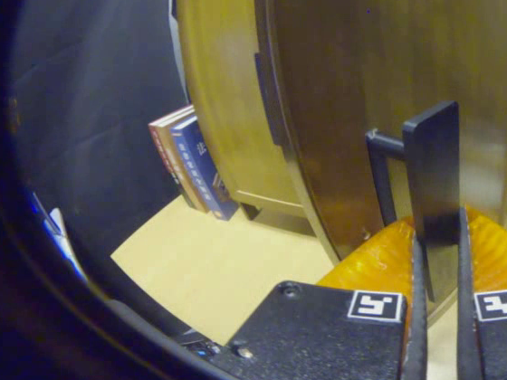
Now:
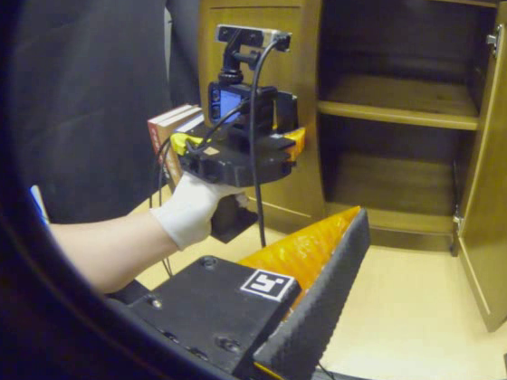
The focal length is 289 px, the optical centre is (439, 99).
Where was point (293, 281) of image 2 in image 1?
on the gripper
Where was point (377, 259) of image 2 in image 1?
hidden
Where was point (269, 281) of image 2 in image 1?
on the gripper
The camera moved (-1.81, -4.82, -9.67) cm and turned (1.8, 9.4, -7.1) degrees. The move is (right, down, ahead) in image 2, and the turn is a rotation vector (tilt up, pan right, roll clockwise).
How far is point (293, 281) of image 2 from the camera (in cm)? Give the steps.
In image 1: it moves with the camera, so can't triangulate
Estimated depth ~ 6.4 cm
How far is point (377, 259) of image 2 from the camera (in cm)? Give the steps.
In image 1: hidden, so can't triangulate
Estimated depth ~ 38.7 cm
